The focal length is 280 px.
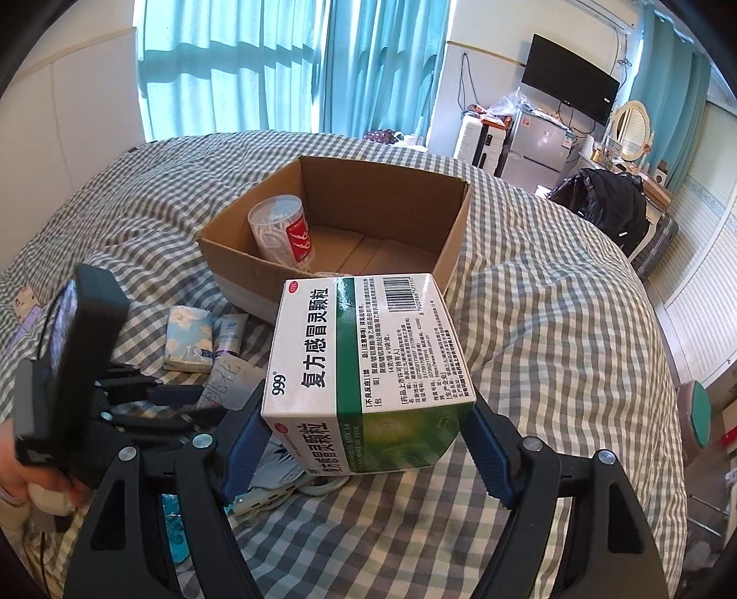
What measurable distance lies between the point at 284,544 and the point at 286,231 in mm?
269

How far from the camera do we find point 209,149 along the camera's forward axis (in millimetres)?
551

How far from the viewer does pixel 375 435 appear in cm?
9.9

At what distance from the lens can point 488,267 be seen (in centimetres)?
36.9

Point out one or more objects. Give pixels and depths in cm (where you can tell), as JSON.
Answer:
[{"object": "open cardboard box", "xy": [350, 203], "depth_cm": 35.0}, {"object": "red label", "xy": [300, 237], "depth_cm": 28.8}, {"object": "white cable", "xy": [295, 487]}]

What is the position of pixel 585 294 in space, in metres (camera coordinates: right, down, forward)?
(0.271, -0.019, 0.279)

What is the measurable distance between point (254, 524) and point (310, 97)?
240.7cm

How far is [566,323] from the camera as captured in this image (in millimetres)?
258

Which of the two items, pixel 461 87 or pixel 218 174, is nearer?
pixel 218 174

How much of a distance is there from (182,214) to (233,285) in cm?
22.6

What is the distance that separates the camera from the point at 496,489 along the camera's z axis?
67mm

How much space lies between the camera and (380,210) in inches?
13.46

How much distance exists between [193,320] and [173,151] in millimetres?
652

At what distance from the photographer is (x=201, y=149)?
0.580m

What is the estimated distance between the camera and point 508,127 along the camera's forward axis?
137.4 cm

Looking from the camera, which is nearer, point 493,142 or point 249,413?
point 249,413

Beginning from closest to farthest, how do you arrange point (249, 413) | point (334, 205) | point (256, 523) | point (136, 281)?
point (249, 413), point (256, 523), point (136, 281), point (334, 205)

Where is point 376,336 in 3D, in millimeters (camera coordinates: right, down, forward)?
(3, 10, 111)
